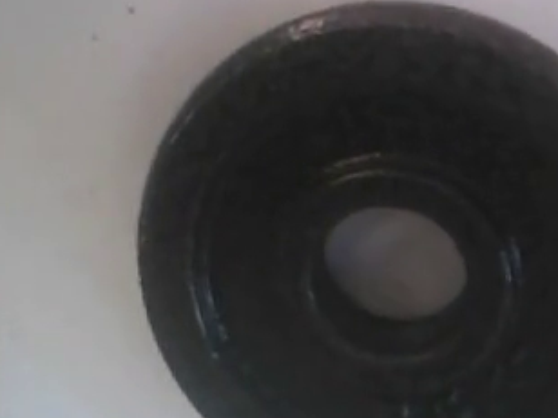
* **the black plate located at <404, 411> depth (from camera):** 15.5cm
* **deeper of point <100, 261> and point <546, 133>:** point <100, 261>
* **point <57, 415> or point <241, 297> in front:** point <241, 297>
* **point <519, 292> depth value:** 14.6cm
* **distance camera to point <234, 275>:** 15.4cm
